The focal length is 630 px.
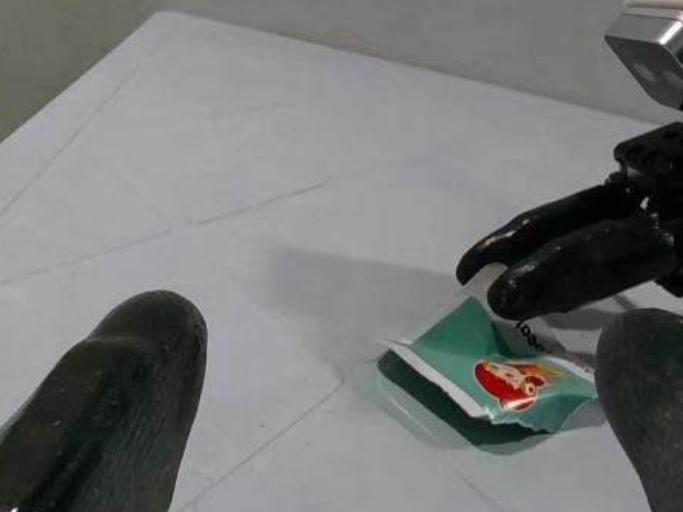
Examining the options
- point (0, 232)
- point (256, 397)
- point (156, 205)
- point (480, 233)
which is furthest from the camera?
point (480, 233)

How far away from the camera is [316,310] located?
0.243m

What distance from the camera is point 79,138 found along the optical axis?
0.333 metres

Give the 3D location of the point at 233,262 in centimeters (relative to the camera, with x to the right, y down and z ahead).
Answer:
(-4.5, 0.3, 26.0)

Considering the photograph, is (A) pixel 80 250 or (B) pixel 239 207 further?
(B) pixel 239 207

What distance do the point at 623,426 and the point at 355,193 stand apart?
27.3 cm

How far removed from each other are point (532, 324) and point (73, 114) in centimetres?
27.5

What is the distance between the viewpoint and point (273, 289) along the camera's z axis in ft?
0.819

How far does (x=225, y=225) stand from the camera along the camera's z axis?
0.936 ft

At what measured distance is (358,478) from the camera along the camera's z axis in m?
0.174

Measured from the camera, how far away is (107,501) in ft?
0.209

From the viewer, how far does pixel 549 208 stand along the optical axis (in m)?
0.259

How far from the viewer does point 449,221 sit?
35.2 centimetres

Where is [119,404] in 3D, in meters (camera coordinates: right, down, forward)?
(-0.024, 0.016, 0.067)

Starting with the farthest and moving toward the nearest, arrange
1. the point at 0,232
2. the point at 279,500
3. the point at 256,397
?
the point at 0,232
the point at 256,397
the point at 279,500

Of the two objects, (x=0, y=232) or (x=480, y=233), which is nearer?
(x=0, y=232)

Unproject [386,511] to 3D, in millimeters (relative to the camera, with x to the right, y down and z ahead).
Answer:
(12, 69, 166)

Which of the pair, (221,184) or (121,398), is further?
(221,184)

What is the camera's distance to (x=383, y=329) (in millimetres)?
241

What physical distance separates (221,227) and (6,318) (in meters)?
0.105

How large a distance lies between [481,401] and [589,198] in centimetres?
10.9

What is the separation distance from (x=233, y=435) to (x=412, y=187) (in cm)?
24.0

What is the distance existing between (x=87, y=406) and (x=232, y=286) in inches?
7.11
